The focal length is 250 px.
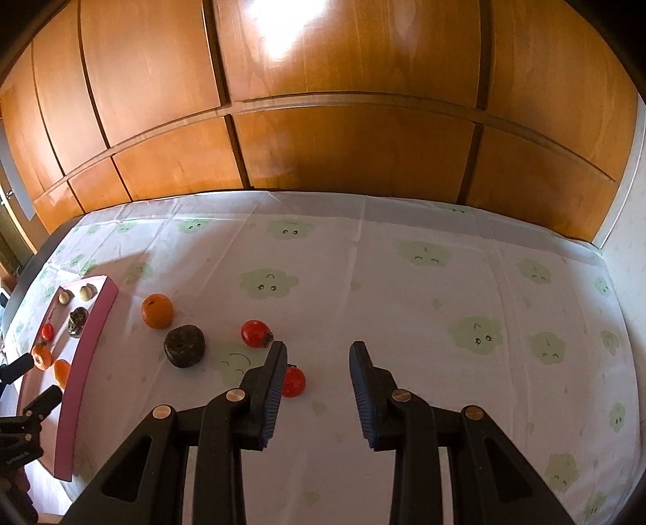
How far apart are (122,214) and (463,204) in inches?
28.47

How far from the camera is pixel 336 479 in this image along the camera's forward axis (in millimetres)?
145

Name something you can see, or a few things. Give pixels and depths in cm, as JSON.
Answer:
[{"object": "dark fruit", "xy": [185, 346], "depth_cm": 20.3}, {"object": "white tablecloth", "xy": [404, 291], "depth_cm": 25.4}, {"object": "wooden panelled wall", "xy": [323, 141], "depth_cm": 33.5}]

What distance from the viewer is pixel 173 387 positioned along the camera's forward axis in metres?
0.197

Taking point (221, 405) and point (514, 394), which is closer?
point (221, 405)

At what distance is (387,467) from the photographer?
148mm

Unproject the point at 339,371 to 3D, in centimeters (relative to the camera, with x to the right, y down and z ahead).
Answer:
(1.9, 7.8, 20.6)

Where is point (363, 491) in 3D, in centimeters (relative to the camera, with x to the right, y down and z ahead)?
(3.5, 15.9, 13.6)

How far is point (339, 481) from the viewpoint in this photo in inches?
5.67

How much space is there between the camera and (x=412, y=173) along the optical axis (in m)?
0.340

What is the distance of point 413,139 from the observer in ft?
0.978

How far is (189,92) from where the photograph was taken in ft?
0.933

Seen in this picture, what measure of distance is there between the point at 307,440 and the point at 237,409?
0.132 meters

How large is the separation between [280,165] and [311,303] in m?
0.259

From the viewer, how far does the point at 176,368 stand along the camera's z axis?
210mm

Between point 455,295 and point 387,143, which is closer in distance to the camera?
point 455,295

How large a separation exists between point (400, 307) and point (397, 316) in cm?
1.2

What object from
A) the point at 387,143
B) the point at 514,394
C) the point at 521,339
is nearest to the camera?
the point at 514,394
